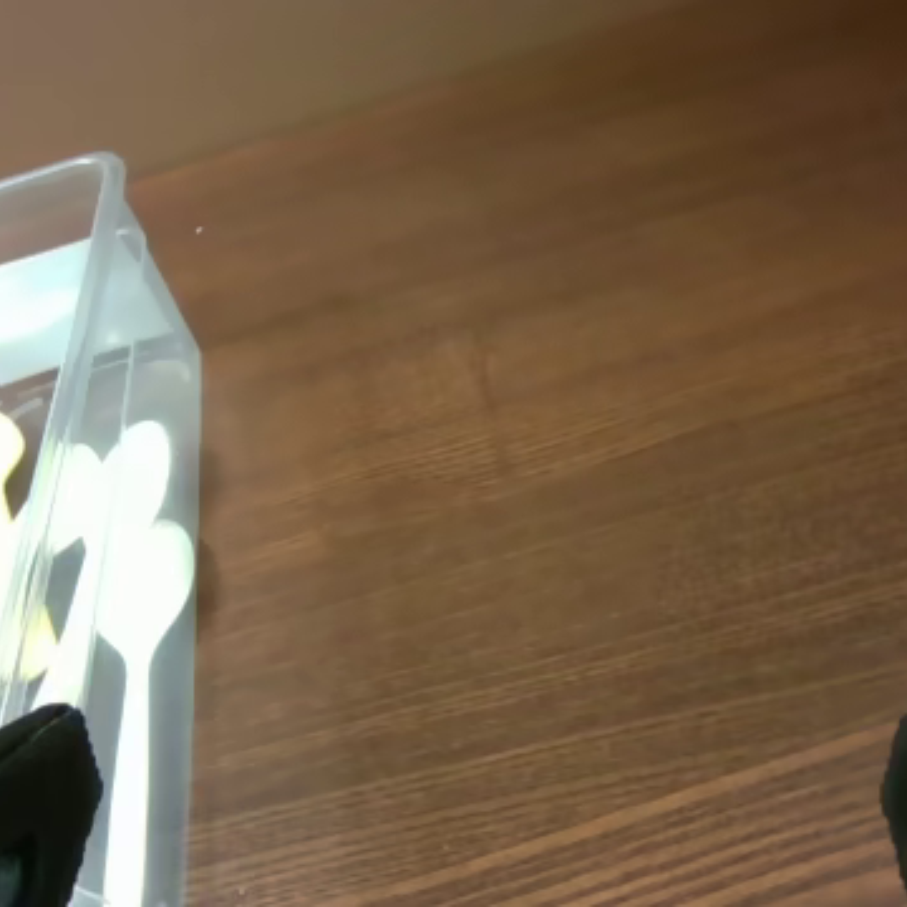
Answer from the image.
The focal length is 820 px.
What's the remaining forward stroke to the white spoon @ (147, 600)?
0.165 m along the approach axis.
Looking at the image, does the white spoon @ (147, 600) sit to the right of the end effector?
no
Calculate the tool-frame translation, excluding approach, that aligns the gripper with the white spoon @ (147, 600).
Go 0.120 m to the left and 0.095 m down.
